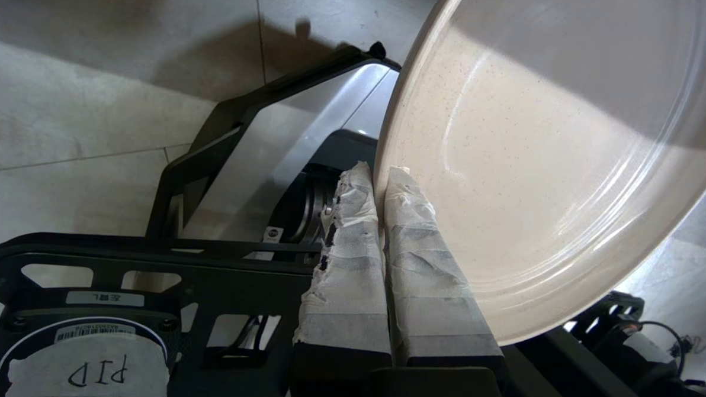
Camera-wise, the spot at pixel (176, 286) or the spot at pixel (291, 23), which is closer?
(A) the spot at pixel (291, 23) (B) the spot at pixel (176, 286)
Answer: (B)
